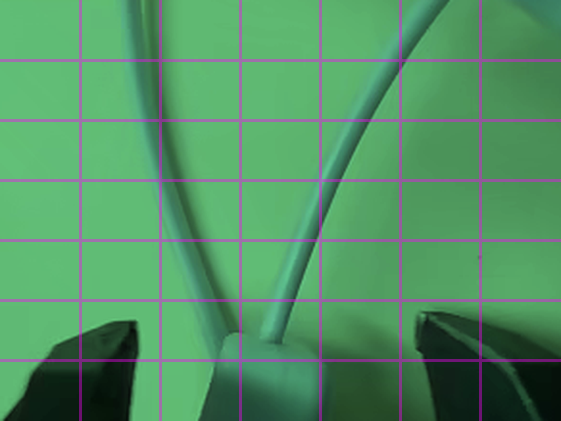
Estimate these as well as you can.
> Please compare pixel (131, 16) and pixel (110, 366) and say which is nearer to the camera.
Should be pixel (110, 366).
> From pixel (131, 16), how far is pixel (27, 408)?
Estimated: 4 in.
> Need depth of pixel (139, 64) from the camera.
About 6 in.
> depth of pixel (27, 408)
Estimated at 3 in.
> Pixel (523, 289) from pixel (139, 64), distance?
About 3 in, straight-line.
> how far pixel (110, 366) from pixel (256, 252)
Just about 2 in.
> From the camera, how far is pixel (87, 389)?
3 in or so.
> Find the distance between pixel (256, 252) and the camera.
5 in, roughly.
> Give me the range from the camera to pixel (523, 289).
I'd say 4 in.
